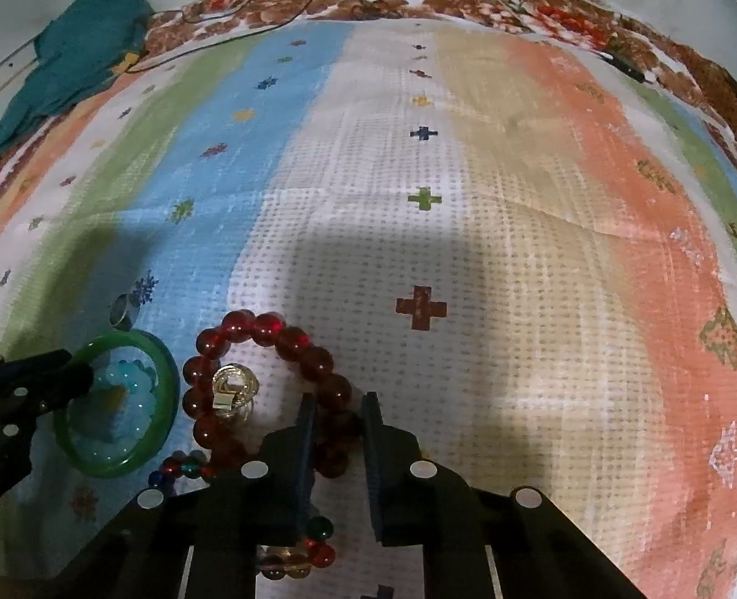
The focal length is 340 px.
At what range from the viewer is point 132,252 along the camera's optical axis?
0.17 m

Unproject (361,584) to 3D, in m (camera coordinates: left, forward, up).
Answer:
(0.000, 0.085, -0.095)

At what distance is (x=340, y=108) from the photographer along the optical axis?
222 mm

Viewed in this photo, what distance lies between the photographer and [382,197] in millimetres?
168

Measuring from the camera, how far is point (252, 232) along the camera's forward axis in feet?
0.54

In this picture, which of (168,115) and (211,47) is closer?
(168,115)

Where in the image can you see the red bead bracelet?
(256, 383)

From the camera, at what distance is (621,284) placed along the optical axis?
0.451 feet

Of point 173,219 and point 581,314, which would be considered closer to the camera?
point 581,314

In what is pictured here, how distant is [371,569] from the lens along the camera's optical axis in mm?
88

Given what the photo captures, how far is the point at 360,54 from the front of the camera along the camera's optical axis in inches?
11.40

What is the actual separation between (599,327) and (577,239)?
0.05 meters

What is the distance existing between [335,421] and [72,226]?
25.7 centimetres

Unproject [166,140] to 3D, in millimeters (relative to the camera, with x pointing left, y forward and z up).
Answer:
(169, 232, 141)

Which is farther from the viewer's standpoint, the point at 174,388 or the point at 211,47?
the point at 211,47

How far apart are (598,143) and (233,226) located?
269mm

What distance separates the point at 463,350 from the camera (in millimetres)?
126

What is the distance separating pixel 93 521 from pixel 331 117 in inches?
11.04
